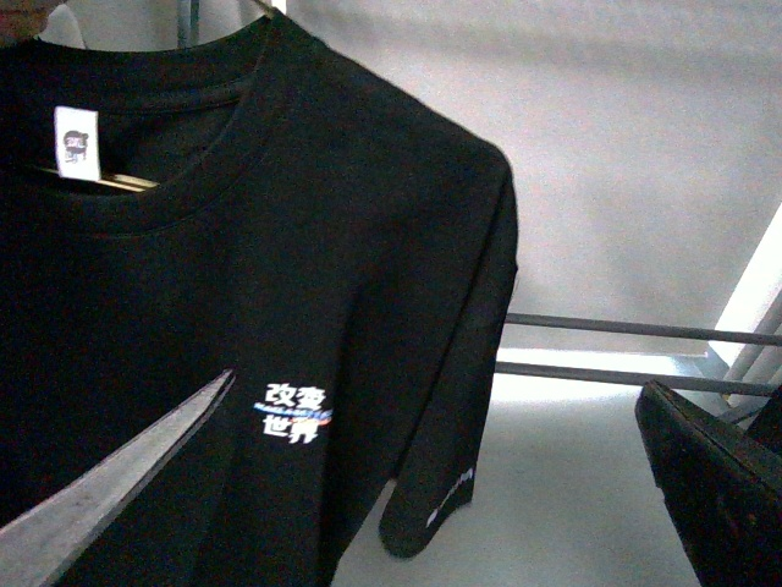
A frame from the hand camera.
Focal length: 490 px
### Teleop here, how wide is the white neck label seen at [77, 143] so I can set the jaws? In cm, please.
approx. 2.0 centimeters

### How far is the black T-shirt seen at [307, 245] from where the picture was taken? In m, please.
approx. 0.252 meters

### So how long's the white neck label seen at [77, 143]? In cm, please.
approx. 3.2 centimeters

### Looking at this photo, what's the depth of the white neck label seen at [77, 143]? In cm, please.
approx. 23.0 centimeters

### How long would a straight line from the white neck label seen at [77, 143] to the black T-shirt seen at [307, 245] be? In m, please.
approx. 0.118 meters

